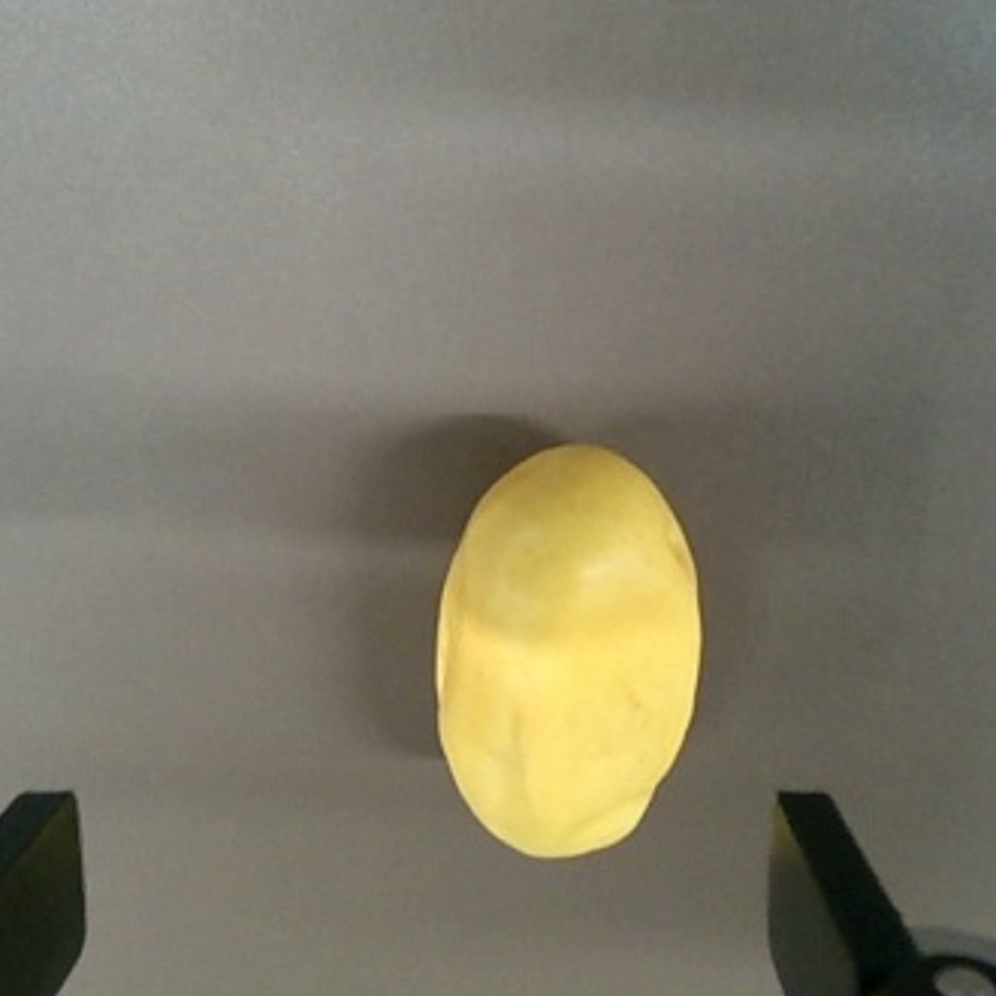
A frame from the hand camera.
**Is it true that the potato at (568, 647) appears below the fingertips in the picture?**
no

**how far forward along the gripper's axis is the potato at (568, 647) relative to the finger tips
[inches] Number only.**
1.9

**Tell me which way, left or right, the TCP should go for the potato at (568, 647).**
right

